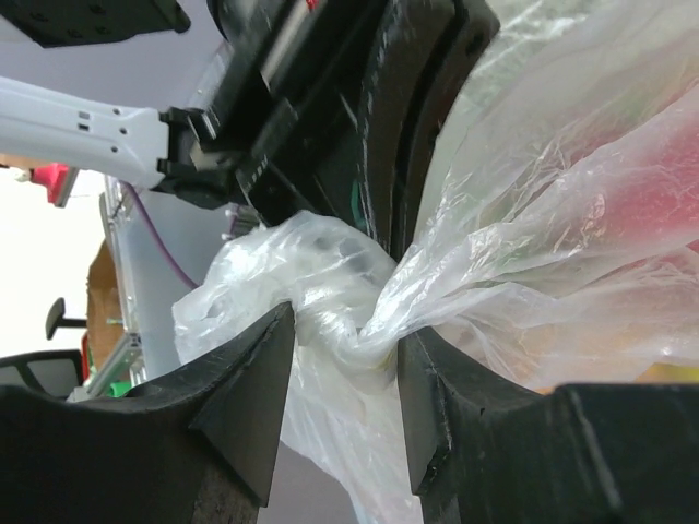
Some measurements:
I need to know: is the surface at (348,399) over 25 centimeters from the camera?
no
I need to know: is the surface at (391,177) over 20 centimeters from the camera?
no
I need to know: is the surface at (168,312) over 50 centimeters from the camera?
yes
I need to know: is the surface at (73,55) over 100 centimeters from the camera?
no
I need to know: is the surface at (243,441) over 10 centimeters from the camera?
no
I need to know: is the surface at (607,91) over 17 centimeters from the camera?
yes
